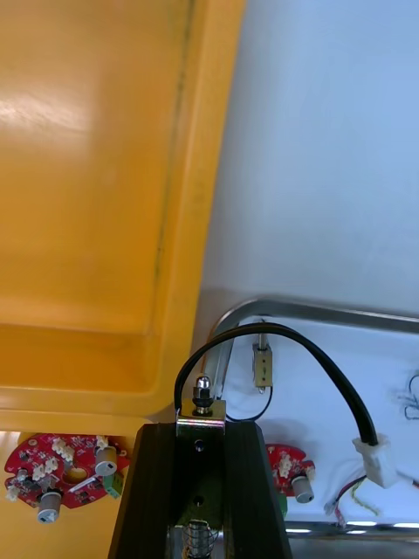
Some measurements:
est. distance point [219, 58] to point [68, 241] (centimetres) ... 14.6
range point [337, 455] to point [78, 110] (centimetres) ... 35.1
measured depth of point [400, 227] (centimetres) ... 26.2
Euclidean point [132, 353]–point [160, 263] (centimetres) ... 6.5
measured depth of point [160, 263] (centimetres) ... 24.4
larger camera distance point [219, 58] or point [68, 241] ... point [68, 241]
